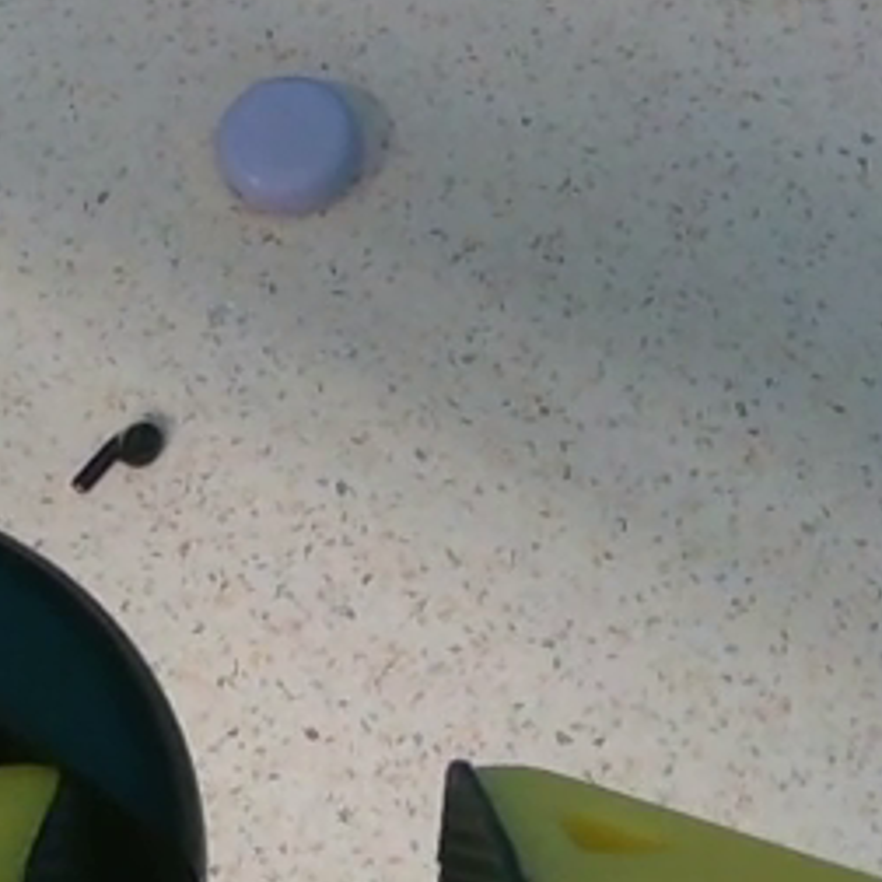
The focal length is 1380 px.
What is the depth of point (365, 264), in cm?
45.6
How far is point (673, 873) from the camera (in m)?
0.072
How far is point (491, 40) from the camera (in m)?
0.485
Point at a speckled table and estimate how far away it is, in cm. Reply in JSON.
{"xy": [803, 99], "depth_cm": 45.6}
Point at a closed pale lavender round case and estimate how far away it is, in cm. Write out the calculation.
Position in the image: (292, 141)
Edge pixels: (215, 147), (362, 147)
Size in the image = 362 − 215 = 147 px
Real size ≈ 4.9 cm
Distance = focal length × real size ÷ size in the image = 1380 × 4.9 ÷ 147 = 46.0 cm
